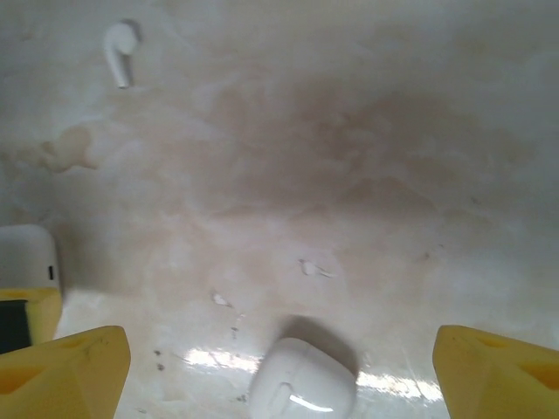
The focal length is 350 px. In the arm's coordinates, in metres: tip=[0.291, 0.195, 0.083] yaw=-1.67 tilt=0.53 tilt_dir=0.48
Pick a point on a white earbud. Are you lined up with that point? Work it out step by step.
White earbud: pixel (120, 39)
Going straight down, the gripper lands at: (328, 285)
Gap right in the image ≈ -0.110 m
Gap up in the image ≈ 0.130 m
Image right, in the arm's axes = (cos(yaw), sin(yaw)) = (cos(-1.67), sin(-1.67)) = (-0.099, -0.995)
Image up, in the arm's axes = (-sin(yaw), cos(yaw)) = (0.995, -0.099)
Move = gap right × image right + gap up × image up = -0.110 × (-0.099, -0.995) + 0.130 × (0.995, -0.099) = (0.140, 0.097) m
Target = tip + move = (0.291, 0.195) + (0.140, 0.097) = (0.431, 0.292) m
Length of the move = √(0.140² + 0.097²) = 0.170 m
Lined up (within 0.02 m)? 0.170 ≥ 0.02, so no
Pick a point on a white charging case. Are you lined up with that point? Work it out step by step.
White charging case: pixel (28, 249)
Going straight down, the gripper lands at: (328, 285)
Gap right in the image ≈ -0.175 m
Gap up in the image ≈ 0.014 m
Image right, in the arm's axes = (cos(yaw), sin(yaw)) = (cos(-1.67), sin(-1.67)) = (-0.099, -0.995)
Image up, in the arm's axes = (-sin(yaw), cos(yaw)) = (0.995, -0.099)
Move = gap right × image right + gap up × image up = -0.175 × (-0.099, -0.995) + 0.014 × (0.995, -0.099) = (0.031, 0.173) m
Target = tip + move = (0.291, 0.195) + (0.031, 0.173) = (0.322, 0.368) m
Length of the move = √(0.031² + 0.173²) = 0.176 m
Lined up (within 0.02 m)? 0.176 ≥ 0.02, so no
